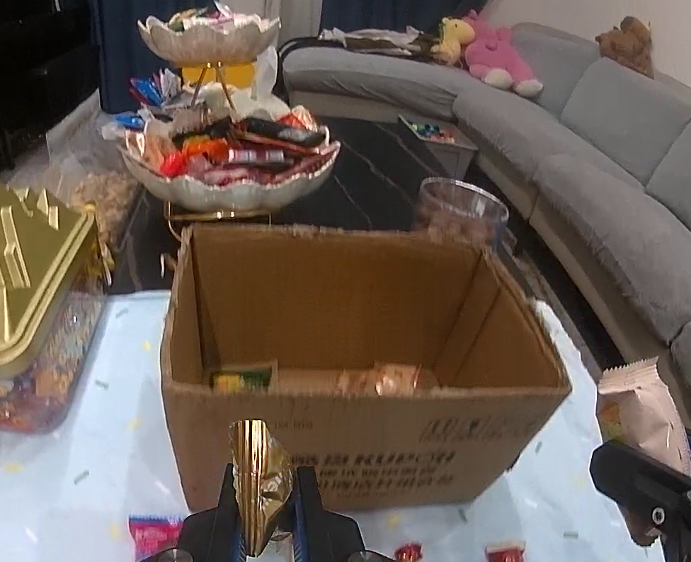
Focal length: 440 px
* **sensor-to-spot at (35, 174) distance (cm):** 156.3
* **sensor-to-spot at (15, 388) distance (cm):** 25.8
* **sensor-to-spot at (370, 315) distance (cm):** 36.6
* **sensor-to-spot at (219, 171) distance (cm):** 48.2
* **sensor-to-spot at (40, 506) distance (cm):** 24.0
